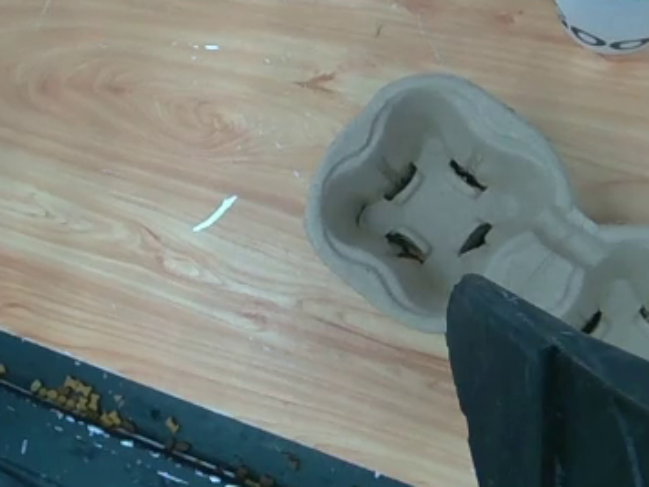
1. Estimate depth: the point at [199, 356]. Report lengths in cm. Digits only.
46.5
2. Give the depth of the point at [203, 41] relative to the camera. Report lengths in cm. Digits only.
48.7
3. how far away is the point at [336, 301] from the camera in this shot
Report lengths in cm. Digits only.
45.1
